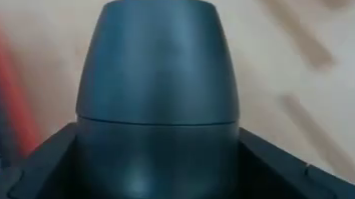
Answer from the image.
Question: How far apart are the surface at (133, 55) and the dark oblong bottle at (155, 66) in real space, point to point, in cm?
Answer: around 0.6cm

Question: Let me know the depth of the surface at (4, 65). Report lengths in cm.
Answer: around 15.2cm

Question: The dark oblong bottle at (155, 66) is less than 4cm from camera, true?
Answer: no

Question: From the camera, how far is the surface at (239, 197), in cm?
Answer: around 9.3cm

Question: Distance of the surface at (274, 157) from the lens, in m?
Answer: around 0.084m

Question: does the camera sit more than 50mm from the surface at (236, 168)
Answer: yes

